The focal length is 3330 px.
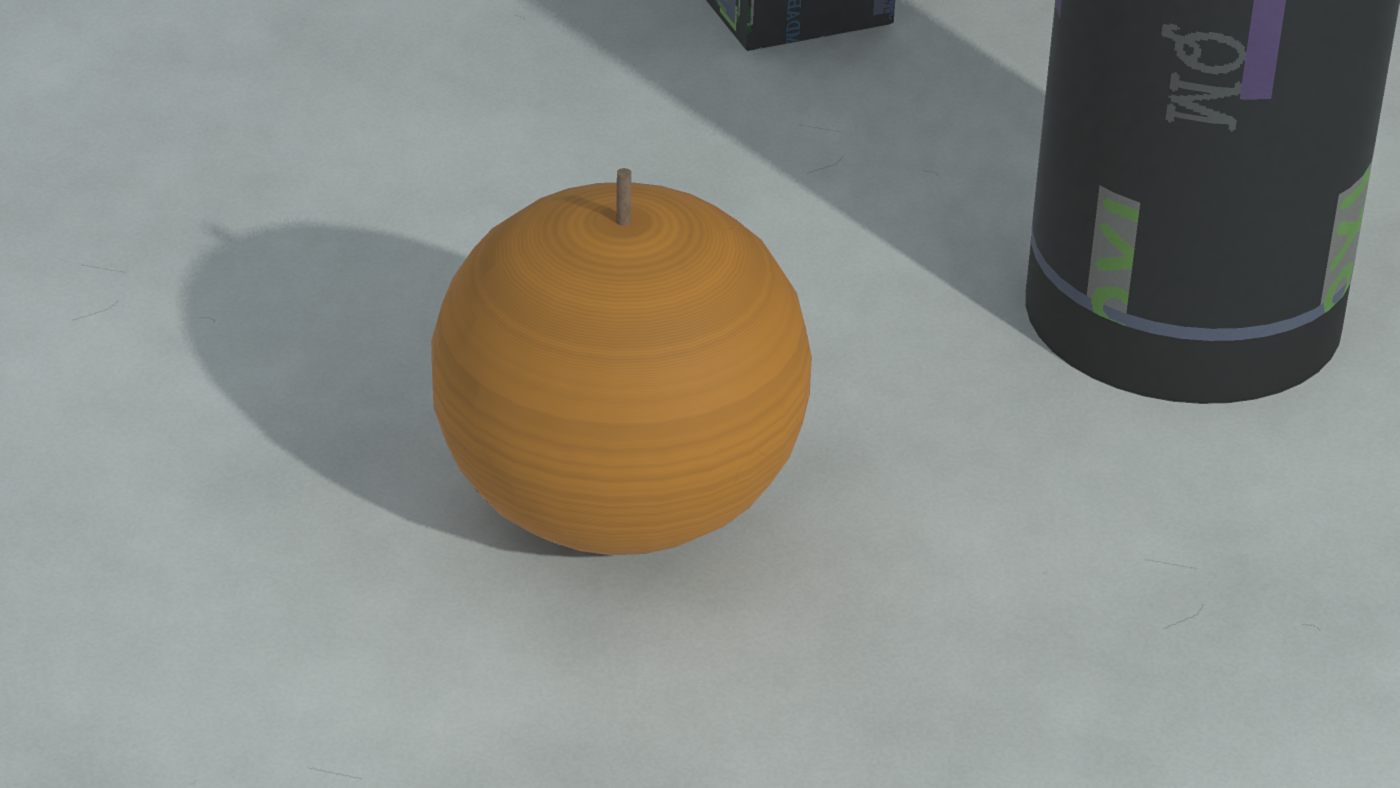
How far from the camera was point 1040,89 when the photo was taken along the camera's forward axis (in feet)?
2.41

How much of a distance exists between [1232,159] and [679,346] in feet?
0.38

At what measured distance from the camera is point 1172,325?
24.85 inches

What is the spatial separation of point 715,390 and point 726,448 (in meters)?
0.01

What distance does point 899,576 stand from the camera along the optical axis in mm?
597

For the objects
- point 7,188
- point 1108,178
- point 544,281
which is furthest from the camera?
point 7,188

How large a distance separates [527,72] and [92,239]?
4.33 inches

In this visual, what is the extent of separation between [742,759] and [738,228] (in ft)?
0.31

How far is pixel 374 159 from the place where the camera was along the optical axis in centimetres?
70.3

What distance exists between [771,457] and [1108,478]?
0.08m

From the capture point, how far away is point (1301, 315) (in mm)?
635

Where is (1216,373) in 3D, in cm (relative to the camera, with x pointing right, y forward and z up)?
(9.9, 63.7, 0.4)

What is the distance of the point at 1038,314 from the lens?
0.66 metres

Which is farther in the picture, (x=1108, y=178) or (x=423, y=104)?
(x=423, y=104)

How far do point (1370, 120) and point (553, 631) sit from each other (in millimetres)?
181

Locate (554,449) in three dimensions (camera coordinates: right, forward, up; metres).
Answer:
(-0.025, 0.564, -0.009)

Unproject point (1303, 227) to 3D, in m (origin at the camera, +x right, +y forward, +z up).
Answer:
(0.113, 0.621, 0.031)

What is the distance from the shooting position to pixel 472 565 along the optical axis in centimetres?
59.6

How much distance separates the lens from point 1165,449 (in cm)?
62.9

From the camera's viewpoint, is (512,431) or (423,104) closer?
(512,431)

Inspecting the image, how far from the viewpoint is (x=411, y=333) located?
653 millimetres

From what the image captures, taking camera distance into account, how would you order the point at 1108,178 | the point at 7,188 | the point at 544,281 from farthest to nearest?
the point at 7,188 > the point at 1108,178 > the point at 544,281

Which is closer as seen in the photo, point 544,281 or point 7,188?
point 544,281
